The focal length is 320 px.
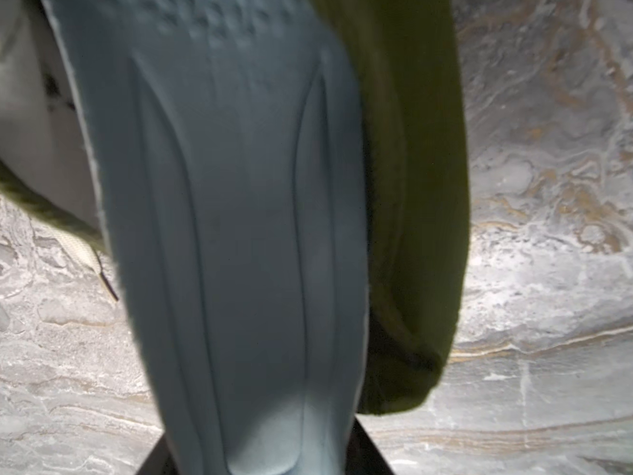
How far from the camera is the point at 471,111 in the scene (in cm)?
12.2

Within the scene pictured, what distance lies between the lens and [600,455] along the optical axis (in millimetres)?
173

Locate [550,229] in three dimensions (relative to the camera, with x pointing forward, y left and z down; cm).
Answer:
(13.6, -8.5, -0.2)

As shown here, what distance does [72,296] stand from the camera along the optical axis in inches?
6.40

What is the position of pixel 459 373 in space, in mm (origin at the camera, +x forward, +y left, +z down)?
(162, -65, 60)

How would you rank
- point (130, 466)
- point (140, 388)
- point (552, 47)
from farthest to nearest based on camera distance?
1. point (130, 466)
2. point (140, 388)
3. point (552, 47)

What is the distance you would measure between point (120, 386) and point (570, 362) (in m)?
0.235

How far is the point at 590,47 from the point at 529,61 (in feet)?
0.052

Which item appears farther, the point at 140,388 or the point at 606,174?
the point at 140,388

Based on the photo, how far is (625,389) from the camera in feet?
0.520

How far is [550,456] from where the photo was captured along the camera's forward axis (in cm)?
17.6

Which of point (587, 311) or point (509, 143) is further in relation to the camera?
point (587, 311)

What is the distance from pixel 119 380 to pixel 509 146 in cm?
22.8

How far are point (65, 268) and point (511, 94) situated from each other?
212 millimetres

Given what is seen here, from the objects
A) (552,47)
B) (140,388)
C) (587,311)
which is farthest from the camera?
(140,388)

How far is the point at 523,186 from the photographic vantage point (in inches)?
5.14

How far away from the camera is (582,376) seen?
15.8 centimetres

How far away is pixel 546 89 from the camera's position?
119mm

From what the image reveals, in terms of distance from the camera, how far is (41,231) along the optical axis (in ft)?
0.488

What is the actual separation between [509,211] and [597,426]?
0.110 m

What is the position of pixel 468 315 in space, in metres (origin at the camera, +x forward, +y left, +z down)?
(0.151, -0.064, 0.032)

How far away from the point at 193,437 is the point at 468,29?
13.3 centimetres

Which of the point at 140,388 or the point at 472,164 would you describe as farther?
the point at 140,388
